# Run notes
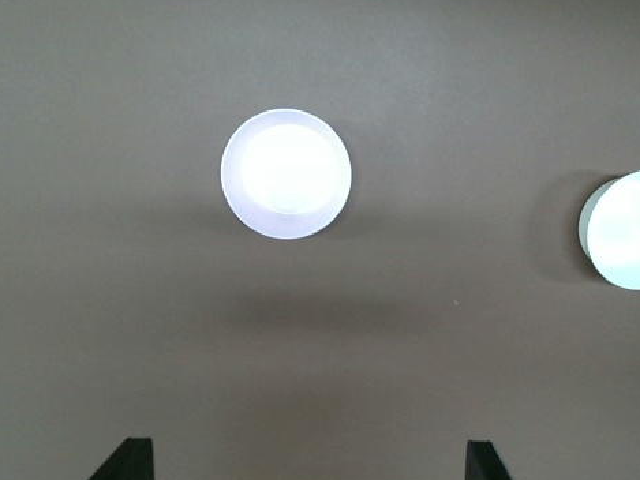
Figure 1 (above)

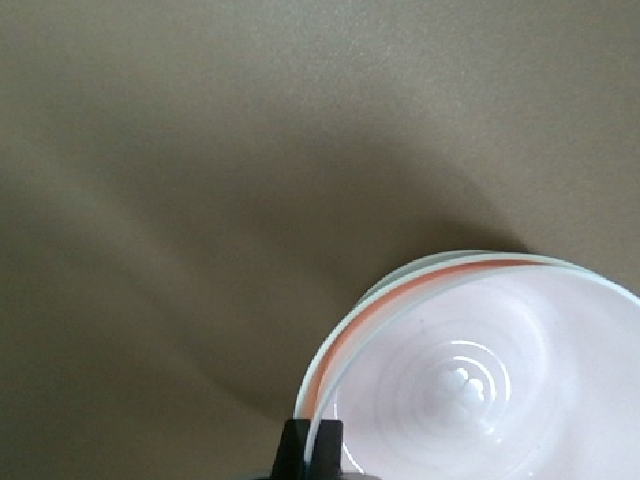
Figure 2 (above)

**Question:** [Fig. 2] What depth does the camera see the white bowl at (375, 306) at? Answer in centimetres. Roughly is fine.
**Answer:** 18 centimetres

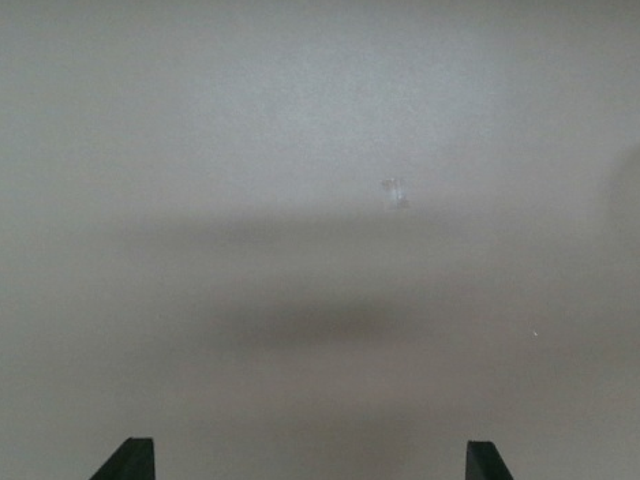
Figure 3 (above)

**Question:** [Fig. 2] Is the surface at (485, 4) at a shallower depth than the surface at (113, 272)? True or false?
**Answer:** true

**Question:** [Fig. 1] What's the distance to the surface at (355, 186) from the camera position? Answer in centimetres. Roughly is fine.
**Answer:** 54 centimetres

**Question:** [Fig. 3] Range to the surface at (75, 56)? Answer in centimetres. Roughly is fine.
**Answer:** 49 centimetres

